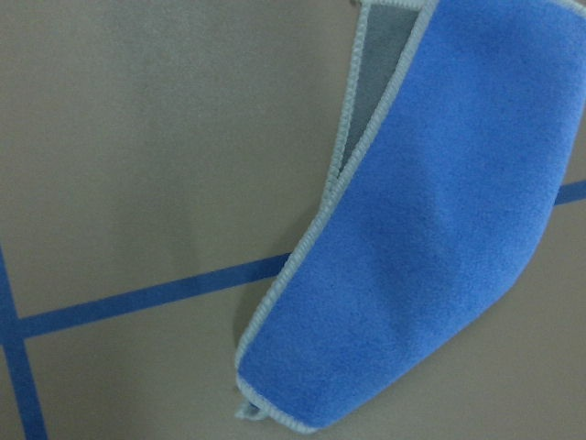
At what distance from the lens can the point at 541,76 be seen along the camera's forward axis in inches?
8.32

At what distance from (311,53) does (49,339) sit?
19.5cm

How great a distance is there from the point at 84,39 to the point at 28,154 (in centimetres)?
6.3

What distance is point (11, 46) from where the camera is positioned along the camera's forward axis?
0.206 metres

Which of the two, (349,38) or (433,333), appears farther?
(349,38)

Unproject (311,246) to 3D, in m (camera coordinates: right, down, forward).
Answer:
(0.009, 0.014, 0.209)

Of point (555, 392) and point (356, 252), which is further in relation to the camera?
point (555, 392)

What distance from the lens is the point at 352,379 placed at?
195 mm

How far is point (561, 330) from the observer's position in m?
0.234

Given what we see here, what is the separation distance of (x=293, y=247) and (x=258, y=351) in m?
0.055

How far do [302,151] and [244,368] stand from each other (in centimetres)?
11.0

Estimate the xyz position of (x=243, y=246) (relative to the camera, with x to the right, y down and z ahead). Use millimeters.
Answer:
(-26, 14, 217)

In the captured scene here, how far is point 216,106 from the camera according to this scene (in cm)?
21.6

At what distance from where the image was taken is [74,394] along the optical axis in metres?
0.208

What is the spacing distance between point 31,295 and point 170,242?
7.1cm

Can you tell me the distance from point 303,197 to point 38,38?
15.2 cm

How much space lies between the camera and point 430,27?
221 mm

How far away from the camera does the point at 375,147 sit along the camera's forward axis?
0.219 m

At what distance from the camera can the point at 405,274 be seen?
20.6 centimetres

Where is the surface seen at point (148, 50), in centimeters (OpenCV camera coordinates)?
(-7.3, -8.4, 21.2)

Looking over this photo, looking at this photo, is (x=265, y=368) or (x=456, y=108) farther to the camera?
(x=456, y=108)
